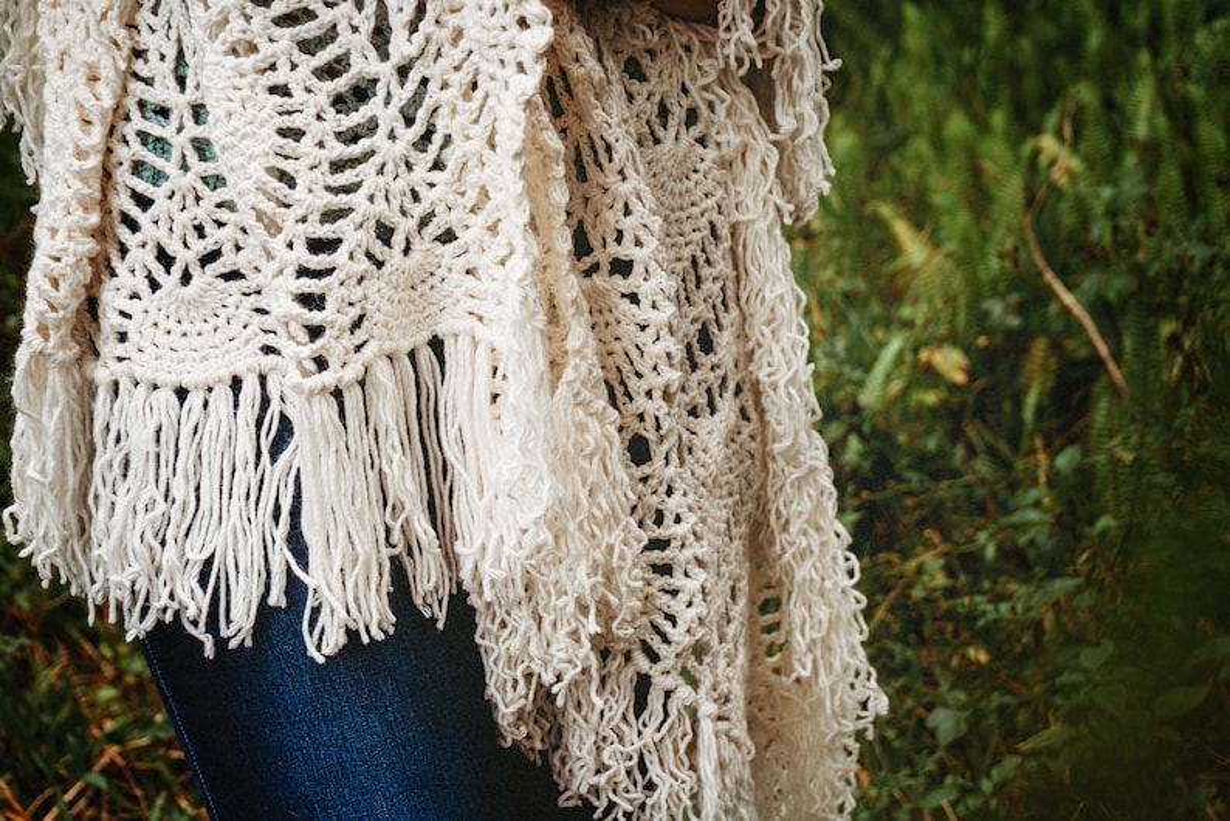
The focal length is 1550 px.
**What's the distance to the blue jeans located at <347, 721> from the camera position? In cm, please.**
68.5

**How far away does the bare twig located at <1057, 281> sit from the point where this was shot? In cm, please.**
143.0

